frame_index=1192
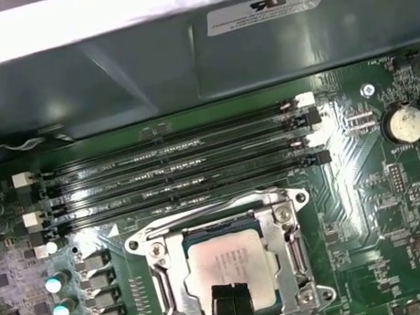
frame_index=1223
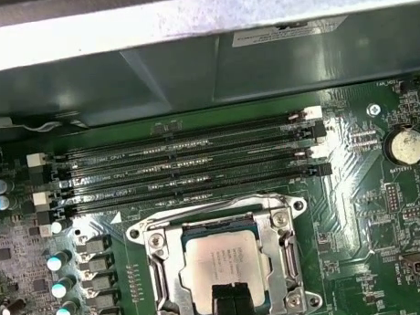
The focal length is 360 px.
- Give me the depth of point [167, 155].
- 8.0 inches
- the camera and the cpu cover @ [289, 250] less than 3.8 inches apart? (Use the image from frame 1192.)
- no
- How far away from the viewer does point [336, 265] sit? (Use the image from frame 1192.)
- 7.8 inches
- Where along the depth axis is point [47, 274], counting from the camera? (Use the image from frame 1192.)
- 7.7 inches
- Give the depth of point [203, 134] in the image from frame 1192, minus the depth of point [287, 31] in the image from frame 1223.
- 3.8 inches
